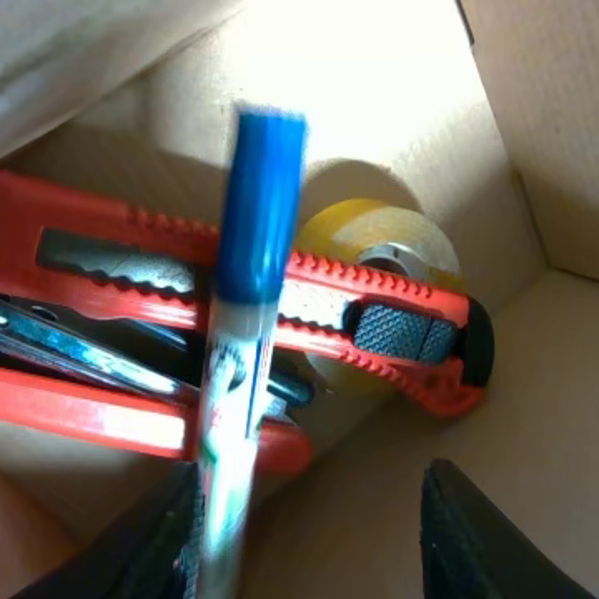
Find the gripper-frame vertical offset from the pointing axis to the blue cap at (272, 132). 0.056 m up
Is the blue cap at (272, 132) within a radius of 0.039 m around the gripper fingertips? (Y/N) N
